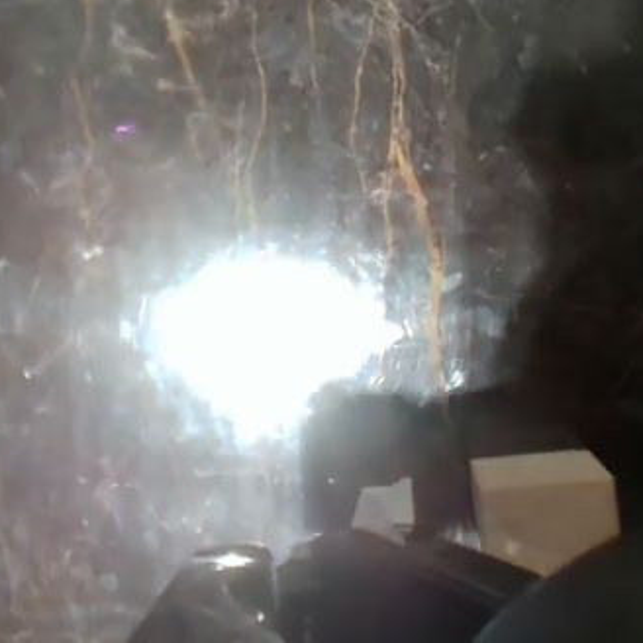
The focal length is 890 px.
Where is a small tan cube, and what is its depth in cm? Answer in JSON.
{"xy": [545, 494], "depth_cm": 19.8}
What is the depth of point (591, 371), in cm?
22.8
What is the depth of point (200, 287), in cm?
22.6
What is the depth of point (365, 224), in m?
0.226
